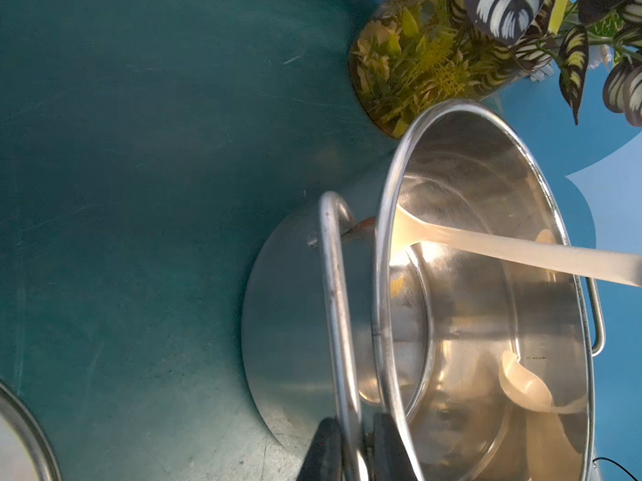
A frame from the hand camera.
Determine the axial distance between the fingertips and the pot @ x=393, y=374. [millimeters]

Around 9 mm to go.

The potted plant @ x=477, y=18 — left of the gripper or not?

no

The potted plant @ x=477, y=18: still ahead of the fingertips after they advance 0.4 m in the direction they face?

no

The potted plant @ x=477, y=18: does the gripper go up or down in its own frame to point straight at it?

It's up in the gripper's frame.

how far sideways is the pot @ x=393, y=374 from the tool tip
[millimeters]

11 mm right, more or less.

